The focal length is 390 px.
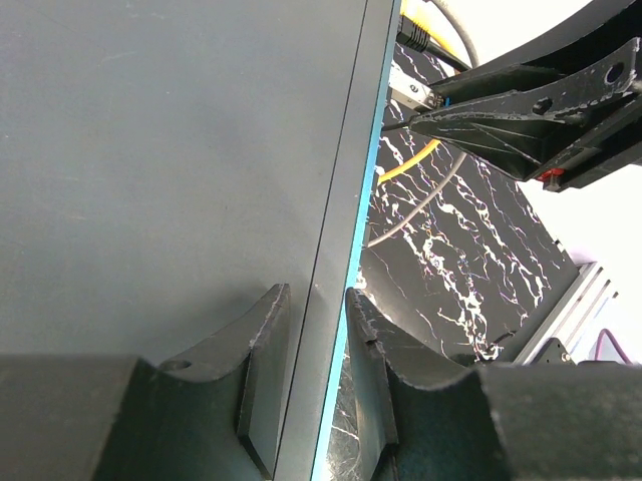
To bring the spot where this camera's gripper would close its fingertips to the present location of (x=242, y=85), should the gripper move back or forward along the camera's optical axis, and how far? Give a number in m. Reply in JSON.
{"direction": "forward", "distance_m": 0.019}

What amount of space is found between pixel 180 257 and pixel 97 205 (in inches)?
1.29

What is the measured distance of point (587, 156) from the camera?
204 mm

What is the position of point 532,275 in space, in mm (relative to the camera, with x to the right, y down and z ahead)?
(371, 55, 686)

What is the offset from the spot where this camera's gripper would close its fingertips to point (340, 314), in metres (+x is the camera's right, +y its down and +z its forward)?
(0.010, 0.010, 0.017)

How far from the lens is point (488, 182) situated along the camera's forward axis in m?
0.688

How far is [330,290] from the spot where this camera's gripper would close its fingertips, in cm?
1.8

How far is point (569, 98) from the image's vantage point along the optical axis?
17.6cm

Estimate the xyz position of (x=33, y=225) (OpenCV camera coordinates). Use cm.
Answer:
(-9.5, -0.6, 12.7)

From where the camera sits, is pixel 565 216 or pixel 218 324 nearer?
pixel 218 324

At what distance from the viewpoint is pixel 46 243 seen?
5.02 inches

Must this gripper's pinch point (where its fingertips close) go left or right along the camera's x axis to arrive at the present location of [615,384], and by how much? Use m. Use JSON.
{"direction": "right", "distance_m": 0.027}

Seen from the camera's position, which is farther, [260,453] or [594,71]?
[594,71]

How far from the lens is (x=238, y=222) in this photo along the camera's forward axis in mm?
155

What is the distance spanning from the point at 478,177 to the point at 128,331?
663mm

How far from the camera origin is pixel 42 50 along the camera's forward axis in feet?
0.453

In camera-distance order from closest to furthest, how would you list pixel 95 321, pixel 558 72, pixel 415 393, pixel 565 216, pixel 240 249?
pixel 415 393, pixel 95 321, pixel 240 249, pixel 558 72, pixel 565 216

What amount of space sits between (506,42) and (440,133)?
568 millimetres

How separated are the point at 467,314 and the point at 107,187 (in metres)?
0.573

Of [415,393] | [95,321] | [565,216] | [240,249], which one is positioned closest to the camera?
[415,393]

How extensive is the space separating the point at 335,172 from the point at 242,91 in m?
0.053

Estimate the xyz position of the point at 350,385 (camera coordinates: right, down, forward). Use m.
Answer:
(0.036, 0.183, 0.505)

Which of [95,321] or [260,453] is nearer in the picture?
[260,453]

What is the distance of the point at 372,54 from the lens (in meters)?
0.204

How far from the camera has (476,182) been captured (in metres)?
0.677

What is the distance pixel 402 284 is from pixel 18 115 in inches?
19.72

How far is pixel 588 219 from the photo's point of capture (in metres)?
0.734
